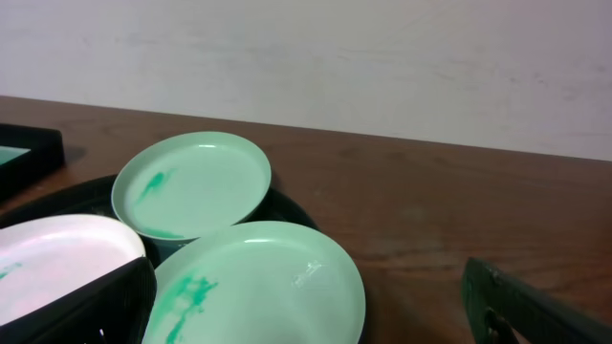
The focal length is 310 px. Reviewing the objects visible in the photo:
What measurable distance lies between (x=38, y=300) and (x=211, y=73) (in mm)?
441

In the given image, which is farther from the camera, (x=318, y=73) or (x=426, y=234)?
(x=318, y=73)

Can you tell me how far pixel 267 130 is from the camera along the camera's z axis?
1.954 feet

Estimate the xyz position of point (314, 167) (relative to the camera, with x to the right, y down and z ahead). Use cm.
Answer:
(1.7, -0.5, 48.5)

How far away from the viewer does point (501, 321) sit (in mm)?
77

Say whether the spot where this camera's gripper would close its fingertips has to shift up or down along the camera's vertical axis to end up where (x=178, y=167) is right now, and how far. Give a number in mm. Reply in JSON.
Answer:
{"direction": "up", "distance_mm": 39}

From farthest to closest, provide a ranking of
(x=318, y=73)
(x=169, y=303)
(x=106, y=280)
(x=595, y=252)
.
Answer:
(x=318, y=73)
(x=595, y=252)
(x=169, y=303)
(x=106, y=280)

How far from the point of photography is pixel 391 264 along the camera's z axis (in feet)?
1.06

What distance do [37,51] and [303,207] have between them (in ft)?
2.10

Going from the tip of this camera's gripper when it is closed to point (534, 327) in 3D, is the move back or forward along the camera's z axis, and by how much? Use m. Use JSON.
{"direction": "back", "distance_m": 0.029}

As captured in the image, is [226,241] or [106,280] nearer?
[106,280]

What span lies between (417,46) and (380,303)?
0.42 metres

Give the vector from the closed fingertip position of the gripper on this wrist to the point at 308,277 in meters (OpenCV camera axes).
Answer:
(0.005, 0.061, 0.183)

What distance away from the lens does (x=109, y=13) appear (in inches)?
21.97

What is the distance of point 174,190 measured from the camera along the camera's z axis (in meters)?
0.38

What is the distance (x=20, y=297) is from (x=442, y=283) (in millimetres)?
381

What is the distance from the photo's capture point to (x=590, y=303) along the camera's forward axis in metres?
0.29

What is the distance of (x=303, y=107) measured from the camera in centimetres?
59.4

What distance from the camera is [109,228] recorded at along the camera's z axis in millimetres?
315

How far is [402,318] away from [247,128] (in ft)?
1.43

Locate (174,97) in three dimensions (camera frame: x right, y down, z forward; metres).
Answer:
(-0.259, -0.147, 0.622)

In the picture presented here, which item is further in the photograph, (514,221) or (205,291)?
(514,221)

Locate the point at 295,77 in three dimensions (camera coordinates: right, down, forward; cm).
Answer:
(-1.3, -17.0, 56.8)

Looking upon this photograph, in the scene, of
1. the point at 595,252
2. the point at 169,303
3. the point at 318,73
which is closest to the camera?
the point at 169,303

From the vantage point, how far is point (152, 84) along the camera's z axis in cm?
61.4

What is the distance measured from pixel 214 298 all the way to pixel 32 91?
69.8 centimetres

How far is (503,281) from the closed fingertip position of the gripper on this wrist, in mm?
54
